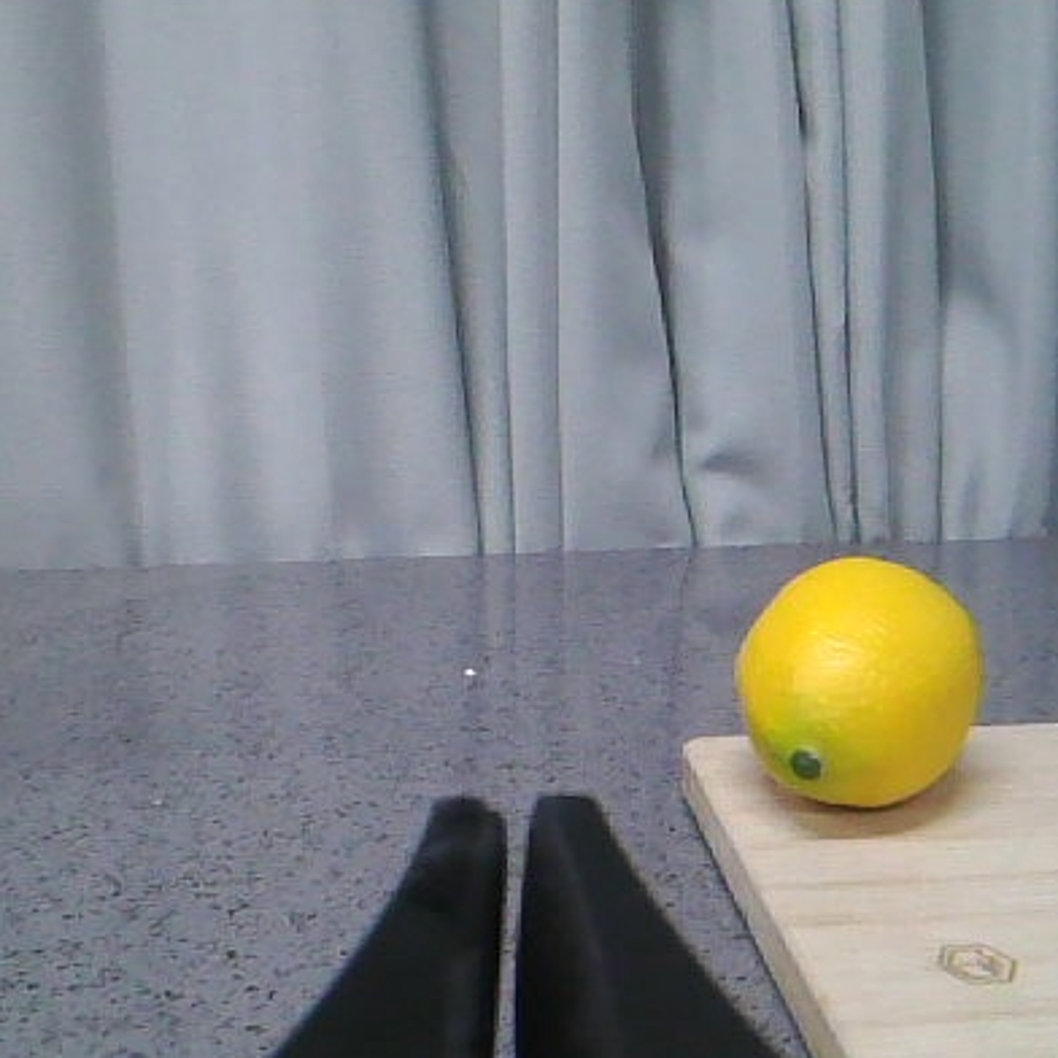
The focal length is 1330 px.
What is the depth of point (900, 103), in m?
0.724
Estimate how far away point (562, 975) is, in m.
0.089
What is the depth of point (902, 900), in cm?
33.6
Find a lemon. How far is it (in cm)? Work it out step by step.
Pixel: (859, 684)
Endpoints: (859, 557), (859, 808)
Apparent size = 808 - 557 = 251 px
Actual size ≈ 7.4 cm
Depth = focal length × actual size / apparent size = 1330 × 7.4 / 251 = 39.2 cm
